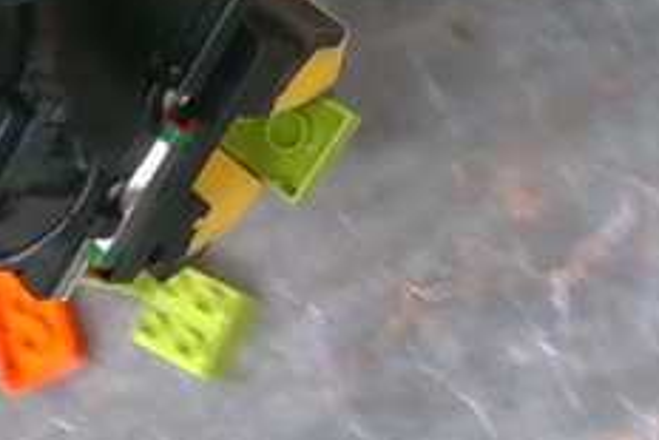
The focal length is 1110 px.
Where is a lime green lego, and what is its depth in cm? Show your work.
Pixel: (288, 151)
Opposite edges: (259, 174), (320, 99)
Apparent size = √((320 - 259)² + (174 - 99)²) = 97 px
Actual size ≈ 2.9 cm
Distance from the camera = focal length × actual size / apparent size = 1110 × 2.9 / 97 = 33.2 cm
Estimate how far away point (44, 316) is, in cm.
41.8
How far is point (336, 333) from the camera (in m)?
0.375
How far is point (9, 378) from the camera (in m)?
0.418
